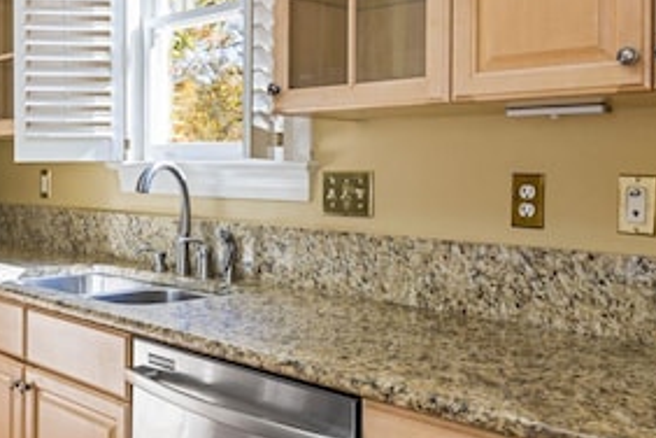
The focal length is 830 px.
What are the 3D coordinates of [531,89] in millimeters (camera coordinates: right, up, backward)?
(338, 223, -1498)

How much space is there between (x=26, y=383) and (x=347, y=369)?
1043 mm

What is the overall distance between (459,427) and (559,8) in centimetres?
71

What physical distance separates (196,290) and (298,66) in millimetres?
712

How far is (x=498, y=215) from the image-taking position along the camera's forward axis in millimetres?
1895

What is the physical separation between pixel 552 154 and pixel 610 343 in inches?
15.4

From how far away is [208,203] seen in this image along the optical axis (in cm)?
248

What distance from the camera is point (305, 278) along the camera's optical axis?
220 centimetres

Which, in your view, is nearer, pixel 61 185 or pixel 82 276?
pixel 82 276

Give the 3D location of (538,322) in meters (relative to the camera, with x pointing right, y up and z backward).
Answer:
(0.41, -0.21, -1.81)

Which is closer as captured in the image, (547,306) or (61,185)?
(547,306)

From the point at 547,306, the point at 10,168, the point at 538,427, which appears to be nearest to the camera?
the point at 538,427

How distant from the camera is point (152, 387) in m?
1.70

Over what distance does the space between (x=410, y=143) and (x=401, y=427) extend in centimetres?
87

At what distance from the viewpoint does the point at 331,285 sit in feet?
7.05

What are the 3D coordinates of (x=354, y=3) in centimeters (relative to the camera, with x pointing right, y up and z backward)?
(5, 45, -175)

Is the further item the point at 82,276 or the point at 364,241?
the point at 82,276

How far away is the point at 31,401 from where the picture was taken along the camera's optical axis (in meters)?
2.04

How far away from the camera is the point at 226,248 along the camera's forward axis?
2.33 meters

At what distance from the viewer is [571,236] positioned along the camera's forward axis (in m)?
1.79

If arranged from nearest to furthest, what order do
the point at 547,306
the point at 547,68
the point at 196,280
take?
the point at 547,68 → the point at 547,306 → the point at 196,280

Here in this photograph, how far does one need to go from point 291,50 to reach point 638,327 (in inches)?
34.7

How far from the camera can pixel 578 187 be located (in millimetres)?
1782
